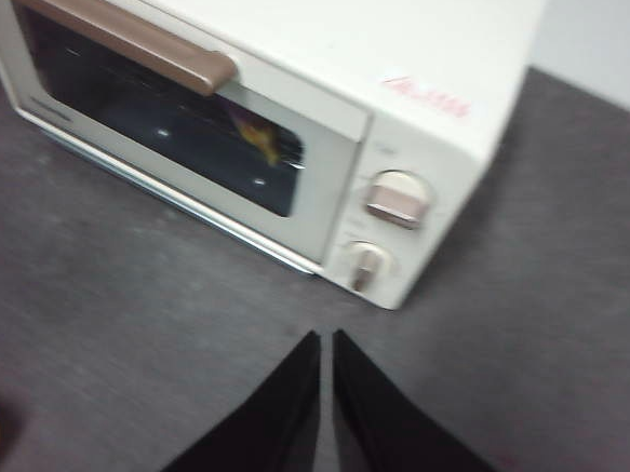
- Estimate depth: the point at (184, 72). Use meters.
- Looks like 0.253 meters.
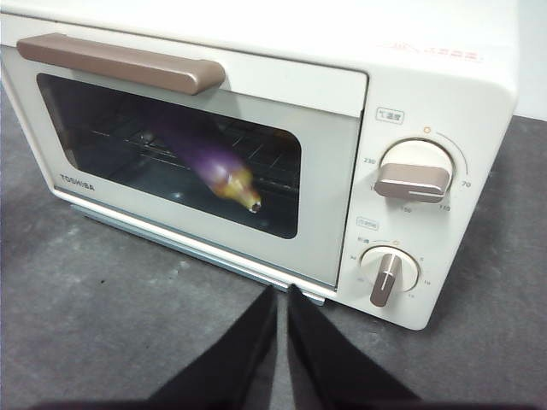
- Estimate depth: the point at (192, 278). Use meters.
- Looks like 0.339 meters.
